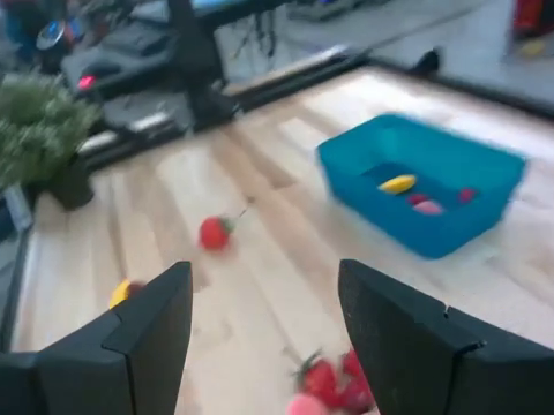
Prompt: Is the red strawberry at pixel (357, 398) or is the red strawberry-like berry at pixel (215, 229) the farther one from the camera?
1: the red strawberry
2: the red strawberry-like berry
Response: 2

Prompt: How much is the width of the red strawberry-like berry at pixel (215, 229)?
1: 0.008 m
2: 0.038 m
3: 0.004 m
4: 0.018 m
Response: 2

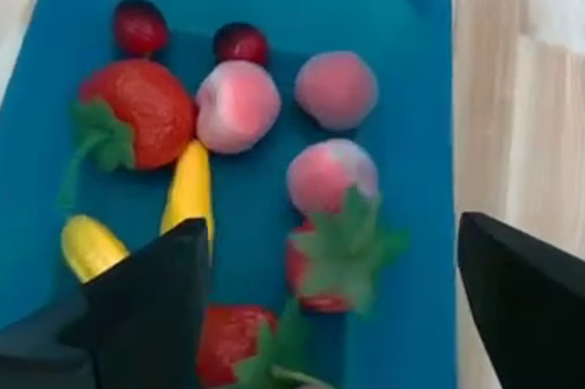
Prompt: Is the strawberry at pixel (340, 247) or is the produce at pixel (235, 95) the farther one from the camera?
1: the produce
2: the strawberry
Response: 1

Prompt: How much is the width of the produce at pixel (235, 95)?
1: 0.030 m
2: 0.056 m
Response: 1

